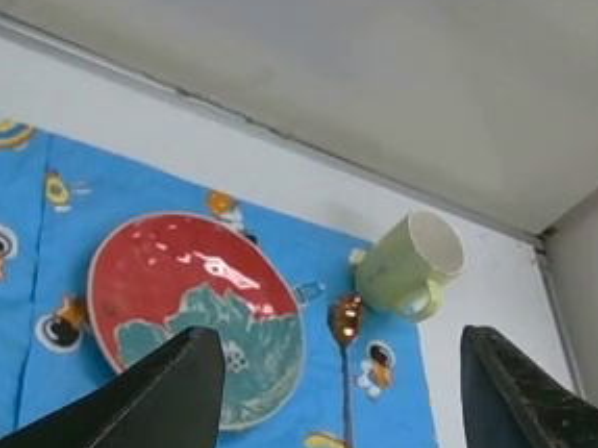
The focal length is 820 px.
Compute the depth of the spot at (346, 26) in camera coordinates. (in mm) 883 mm
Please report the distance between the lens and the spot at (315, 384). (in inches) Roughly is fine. 31 in
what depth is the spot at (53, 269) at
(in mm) 699 mm
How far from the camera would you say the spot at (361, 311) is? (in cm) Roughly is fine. 88 cm
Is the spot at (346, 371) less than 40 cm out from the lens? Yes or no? no
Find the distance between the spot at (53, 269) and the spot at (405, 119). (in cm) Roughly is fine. 48 cm
